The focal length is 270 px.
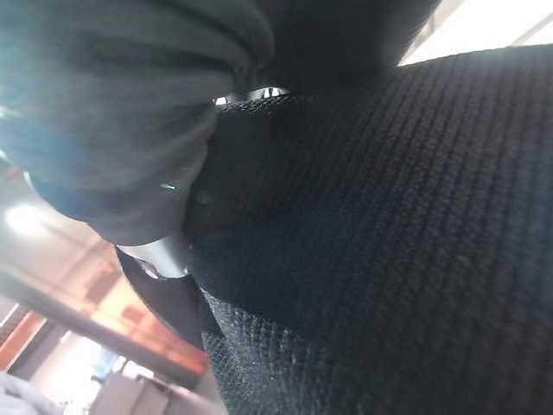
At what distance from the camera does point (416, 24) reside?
7.8cm

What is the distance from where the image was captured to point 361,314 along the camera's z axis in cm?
7.2

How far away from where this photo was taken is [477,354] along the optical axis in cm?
6.1

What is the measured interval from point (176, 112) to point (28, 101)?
3.2cm

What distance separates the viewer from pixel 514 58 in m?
0.084

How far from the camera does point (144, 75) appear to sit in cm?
6.1

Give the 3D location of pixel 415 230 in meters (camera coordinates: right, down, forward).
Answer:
(0.042, 0.003, 0.075)

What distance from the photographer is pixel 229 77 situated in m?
0.074

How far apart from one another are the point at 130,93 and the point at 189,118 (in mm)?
16

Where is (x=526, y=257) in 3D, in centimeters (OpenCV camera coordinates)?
(6.3, 0.9, 6.4)

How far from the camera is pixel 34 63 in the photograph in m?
0.055

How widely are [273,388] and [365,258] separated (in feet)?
0.168

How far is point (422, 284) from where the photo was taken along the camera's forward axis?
6.9 centimetres

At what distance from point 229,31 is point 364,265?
0.224 ft

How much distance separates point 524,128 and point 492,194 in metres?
0.024

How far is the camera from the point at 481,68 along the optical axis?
0.086 metres

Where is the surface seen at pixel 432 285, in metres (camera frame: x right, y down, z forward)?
(0.043, 0.017, 0.069)

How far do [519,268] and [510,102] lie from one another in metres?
0.051
